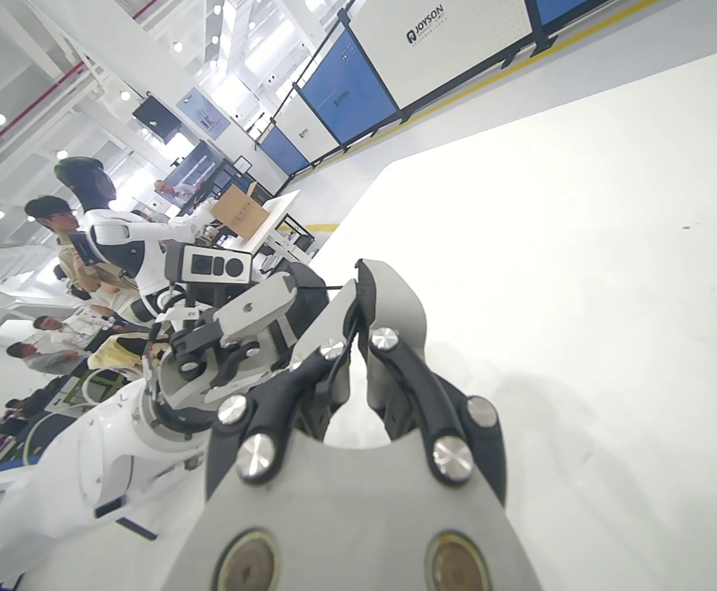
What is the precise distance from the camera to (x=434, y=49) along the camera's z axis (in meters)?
2.031

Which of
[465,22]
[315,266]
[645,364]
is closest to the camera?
[645,364]

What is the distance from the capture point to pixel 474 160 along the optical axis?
15.78 inches

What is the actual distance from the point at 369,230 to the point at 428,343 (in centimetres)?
30.0

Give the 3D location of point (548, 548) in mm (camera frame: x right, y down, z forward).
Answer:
(108, 143, 149)

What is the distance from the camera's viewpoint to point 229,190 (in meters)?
1.479

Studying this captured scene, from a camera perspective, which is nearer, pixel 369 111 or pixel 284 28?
pixel 369 111

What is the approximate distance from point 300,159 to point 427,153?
15.348 feet

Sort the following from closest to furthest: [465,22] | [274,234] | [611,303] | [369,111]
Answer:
[611,303], [274,234], [465,22], [369,111]

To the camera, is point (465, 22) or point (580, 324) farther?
point (465, 22)

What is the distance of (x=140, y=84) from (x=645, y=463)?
492.4 cm

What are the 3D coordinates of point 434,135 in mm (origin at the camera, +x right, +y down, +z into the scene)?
(641, -1329, 2033)

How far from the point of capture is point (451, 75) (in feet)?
6.994

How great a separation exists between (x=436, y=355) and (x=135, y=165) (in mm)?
5677

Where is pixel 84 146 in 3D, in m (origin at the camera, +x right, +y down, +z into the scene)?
(-4.124, -2.249, 3.742)

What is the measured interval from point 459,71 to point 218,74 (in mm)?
4270

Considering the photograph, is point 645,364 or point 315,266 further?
point 315,266

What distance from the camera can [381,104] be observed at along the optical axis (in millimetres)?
2784

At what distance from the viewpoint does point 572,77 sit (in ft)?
4.301

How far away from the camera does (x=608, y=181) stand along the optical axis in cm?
23.5

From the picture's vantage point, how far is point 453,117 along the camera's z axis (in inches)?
77.99

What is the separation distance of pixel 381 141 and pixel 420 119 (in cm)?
51.5

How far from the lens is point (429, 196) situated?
17.03 inches
